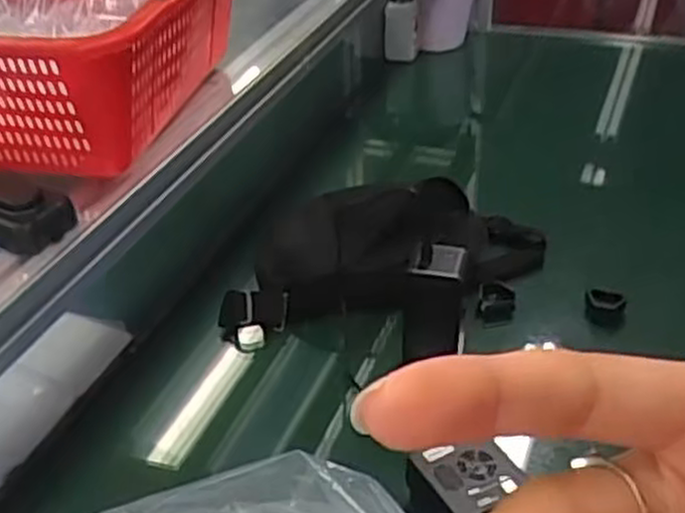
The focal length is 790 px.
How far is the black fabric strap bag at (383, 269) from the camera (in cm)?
92.4
